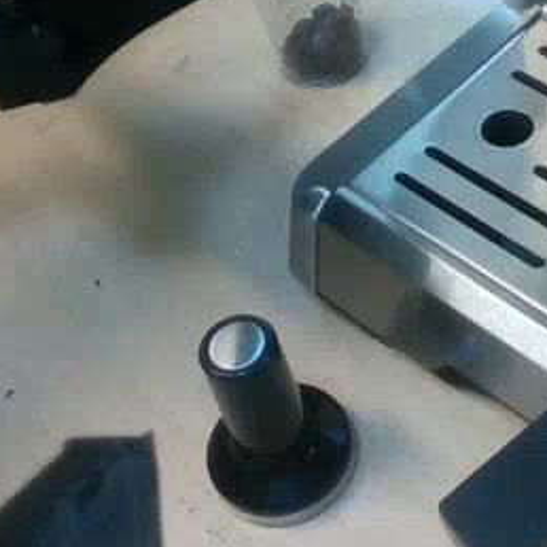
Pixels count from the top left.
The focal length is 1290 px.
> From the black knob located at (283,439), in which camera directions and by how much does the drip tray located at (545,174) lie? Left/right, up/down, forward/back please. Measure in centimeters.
right 8.7; up 8.7; forward 2.1
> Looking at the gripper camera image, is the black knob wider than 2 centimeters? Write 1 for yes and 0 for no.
1
